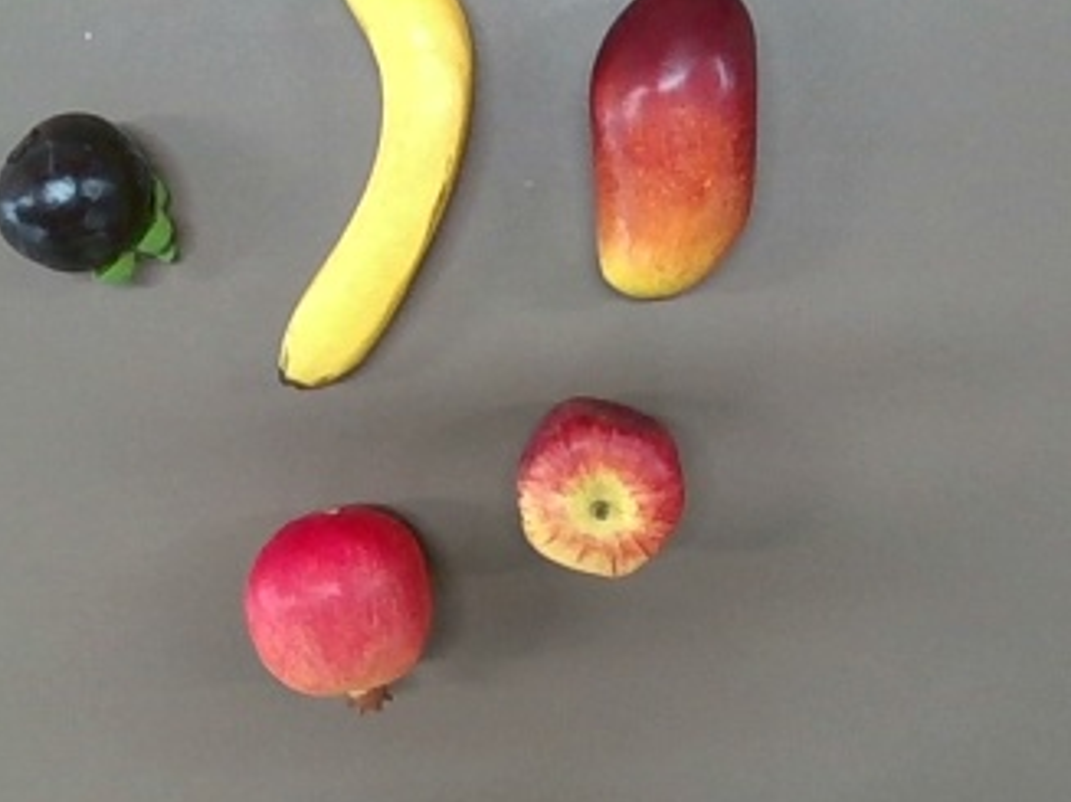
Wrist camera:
<question>Where would the red apple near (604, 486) be in the camera's coordinate system (x right, y down, z forward)? Give x, y, z in millimeters.</question>
<answer>(37, 42, 492)</answer>
<question>Output the position of the banana relative to the camera: x, y, z in millimeters, axes x right, y down, z forward.</question>
<answer>(-36, -136, 483)</answer>
